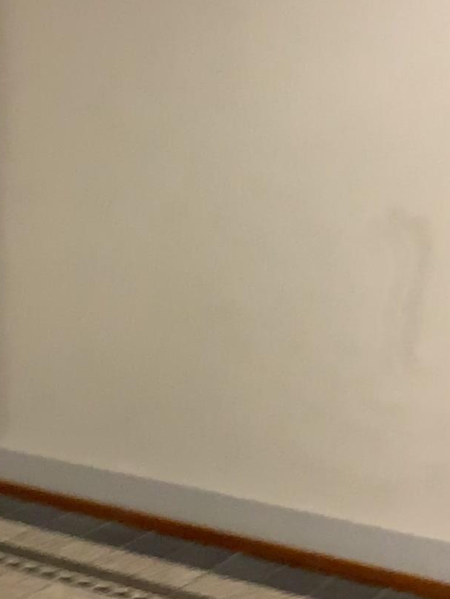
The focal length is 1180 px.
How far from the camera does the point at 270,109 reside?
4.45 metres

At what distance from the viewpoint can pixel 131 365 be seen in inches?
193

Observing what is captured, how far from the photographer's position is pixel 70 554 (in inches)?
173

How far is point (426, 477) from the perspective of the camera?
14.1 ft

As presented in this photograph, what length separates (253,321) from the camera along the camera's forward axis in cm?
458

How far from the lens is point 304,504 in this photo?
4.57 meters

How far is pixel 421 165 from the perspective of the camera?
4.17 meters

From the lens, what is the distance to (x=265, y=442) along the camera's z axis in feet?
15.2
